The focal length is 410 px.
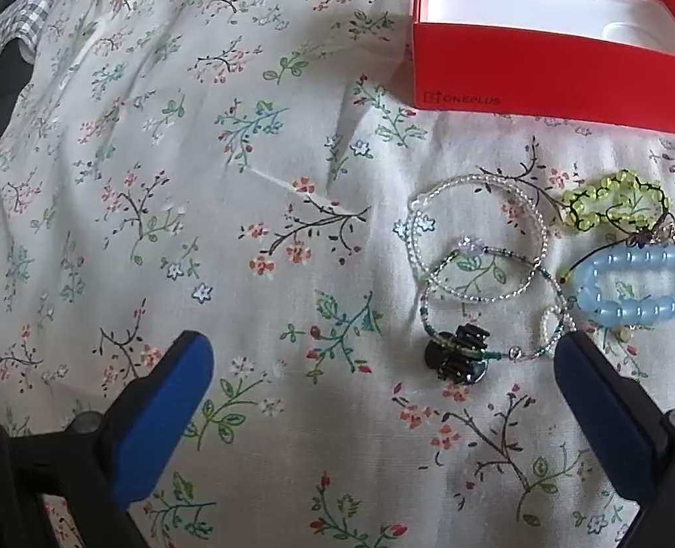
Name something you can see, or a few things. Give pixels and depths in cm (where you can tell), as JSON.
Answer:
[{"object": "black charm", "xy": [461, 359], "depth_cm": 14.2}, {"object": "pale blue bead bracelet", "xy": [641, 283]}, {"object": "green bead bracelet", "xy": [619, 201]}, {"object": "open red box", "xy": [561, 79], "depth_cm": 16.1}]

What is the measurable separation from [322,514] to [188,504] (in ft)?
0.190

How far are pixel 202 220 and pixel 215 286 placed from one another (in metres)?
0.037

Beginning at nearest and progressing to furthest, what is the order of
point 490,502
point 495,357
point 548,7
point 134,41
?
point 490,502 → point 495,357 → point 548,7 → point 134,41

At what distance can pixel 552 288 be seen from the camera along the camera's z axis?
157 mm

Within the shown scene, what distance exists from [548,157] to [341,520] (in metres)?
0.186

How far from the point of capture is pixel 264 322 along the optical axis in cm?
17.4

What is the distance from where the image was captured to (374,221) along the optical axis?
0.178 m

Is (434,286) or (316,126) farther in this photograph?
(316,126)

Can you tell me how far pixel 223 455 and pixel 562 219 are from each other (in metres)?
0.181

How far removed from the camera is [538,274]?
0.160m

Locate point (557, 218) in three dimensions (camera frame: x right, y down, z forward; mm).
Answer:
(100, -24, 165)

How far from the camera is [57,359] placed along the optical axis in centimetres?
18.8

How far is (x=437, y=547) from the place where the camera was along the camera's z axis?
4.91 inches

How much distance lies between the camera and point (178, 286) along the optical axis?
0.184m

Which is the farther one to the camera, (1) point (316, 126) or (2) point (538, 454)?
(1) point (316, 126)

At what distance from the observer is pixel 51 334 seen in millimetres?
199

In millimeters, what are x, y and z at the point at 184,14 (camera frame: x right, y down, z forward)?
(-147, -227, 294)
